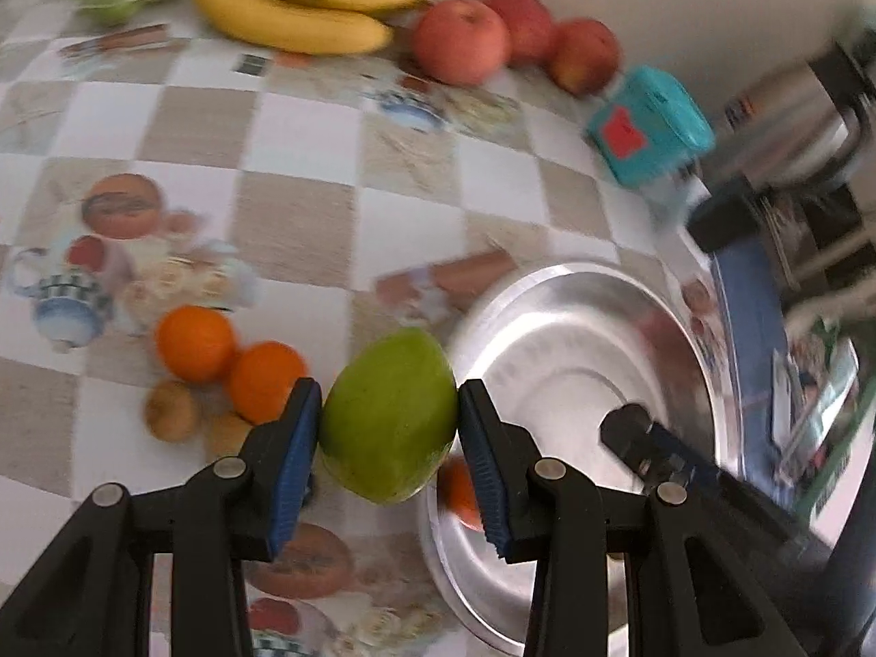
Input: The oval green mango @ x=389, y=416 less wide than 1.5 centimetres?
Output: Nope
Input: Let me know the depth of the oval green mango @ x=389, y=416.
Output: 10.4 centimetres
